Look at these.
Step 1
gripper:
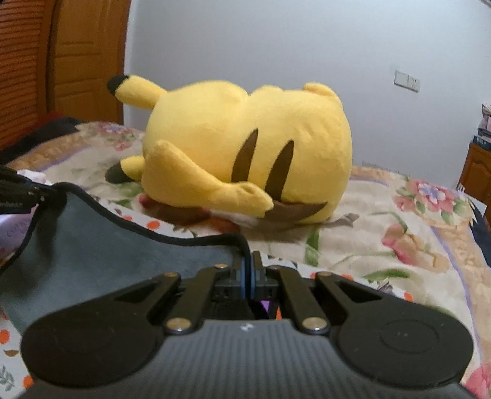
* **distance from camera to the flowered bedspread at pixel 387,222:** 422mm
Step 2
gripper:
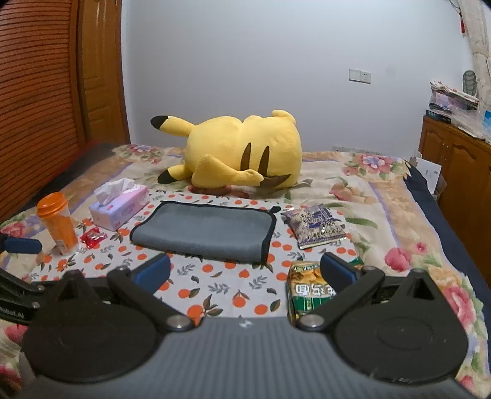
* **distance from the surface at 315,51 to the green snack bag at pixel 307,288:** 1630mm
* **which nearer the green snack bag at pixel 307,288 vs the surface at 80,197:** The green snack bag at pixel 307,288
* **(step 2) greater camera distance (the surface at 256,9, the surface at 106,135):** The surface at 106,135
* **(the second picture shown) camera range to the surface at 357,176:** 810mm
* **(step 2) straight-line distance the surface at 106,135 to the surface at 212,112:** 938mm
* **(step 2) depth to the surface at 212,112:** 1713mm
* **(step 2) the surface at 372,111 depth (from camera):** 1439mm
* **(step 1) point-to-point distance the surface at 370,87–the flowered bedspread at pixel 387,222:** 1067mm
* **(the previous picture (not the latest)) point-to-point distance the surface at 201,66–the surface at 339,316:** 1597mm
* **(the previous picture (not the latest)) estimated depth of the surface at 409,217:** 448mm
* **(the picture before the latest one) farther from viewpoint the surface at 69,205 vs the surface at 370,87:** The surface at 370,87
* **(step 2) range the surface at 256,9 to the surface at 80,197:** 1660mm
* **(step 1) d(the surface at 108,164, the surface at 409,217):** 777mm
